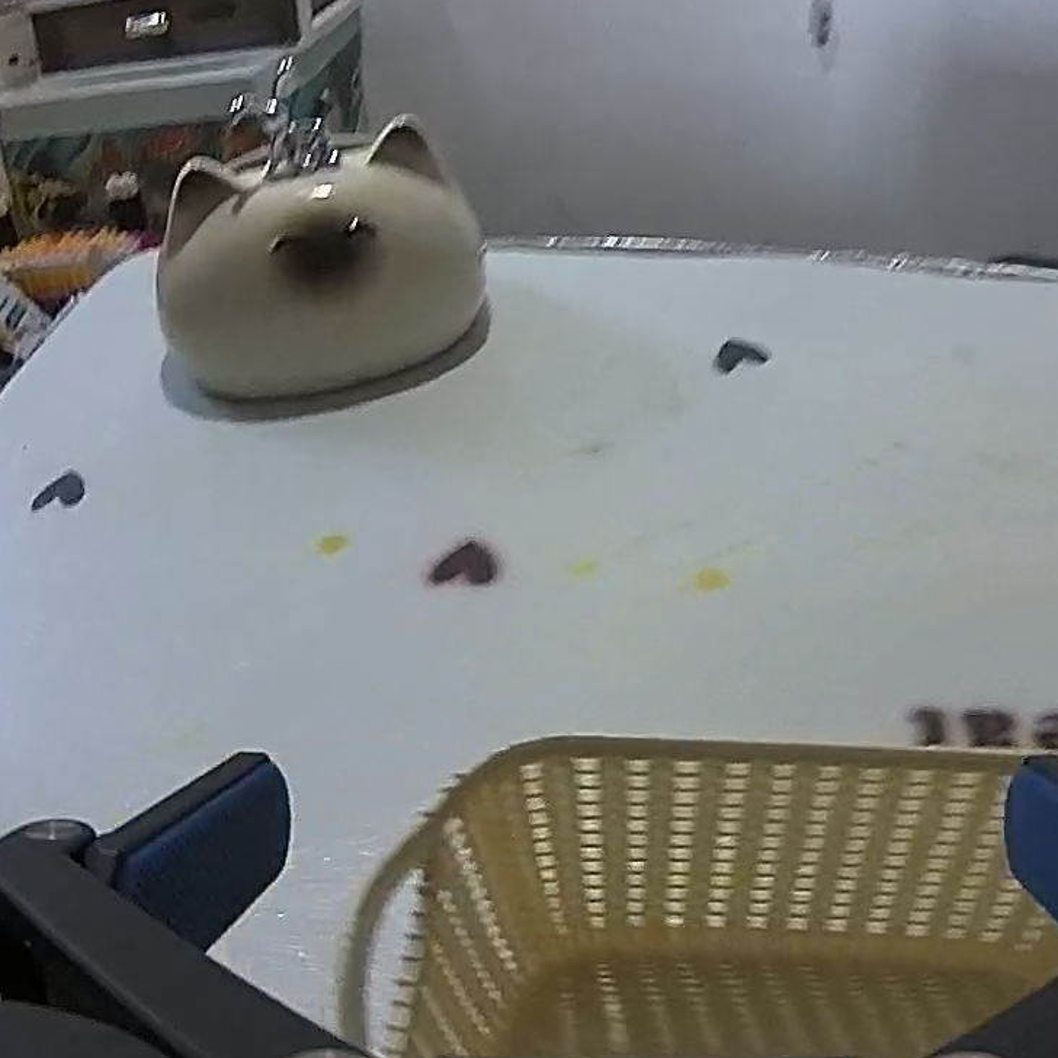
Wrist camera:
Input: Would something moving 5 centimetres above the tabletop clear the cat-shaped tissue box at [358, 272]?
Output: no
